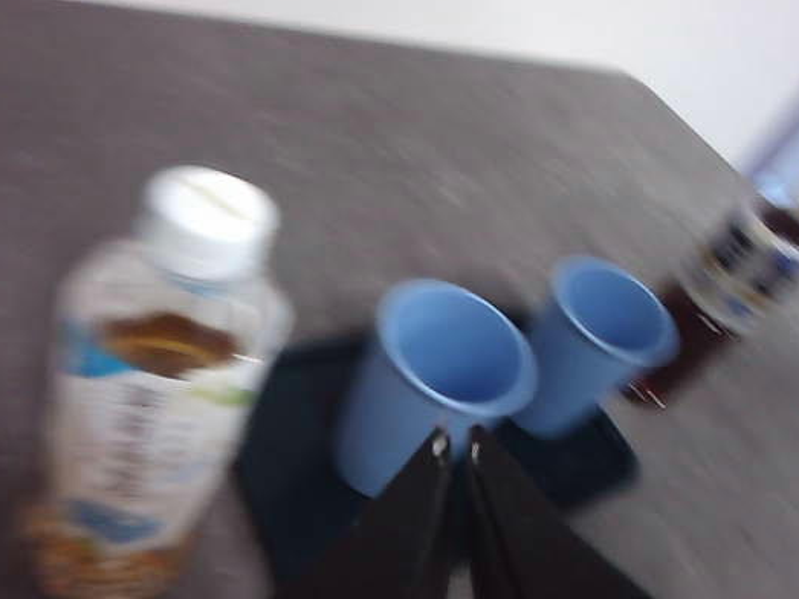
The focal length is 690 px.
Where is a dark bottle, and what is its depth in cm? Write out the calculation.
Location: (724, 289)
Edges: (694, 255), (759, 318)
Apparent span = sqrt((759 - 694)**2 + (318 - 255)**2) = 91 px
Real span ~ 6.3 cm
Depth = focal length * real span / apparent span = 690 * 6.3 / 91 = 47.8 cm
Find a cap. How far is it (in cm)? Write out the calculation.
Location: (208, 223)
Edges: (188, 276), (222, 173)
Apparent span = sqrt((222 - 188)**2 + (276 - 173)**2) = 108 px
Real span ~ 3.2 cm
Depth = focal length * real span / apparent span = 690 * 3.2 / 108 = 20.4 cm
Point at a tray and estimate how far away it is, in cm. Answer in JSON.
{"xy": [300, 503], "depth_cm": 37.4}
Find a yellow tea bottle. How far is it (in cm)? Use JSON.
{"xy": [174, 320], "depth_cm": 20.3}
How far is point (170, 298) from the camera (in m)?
0.20
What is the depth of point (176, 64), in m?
0.62
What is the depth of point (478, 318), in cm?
38.3
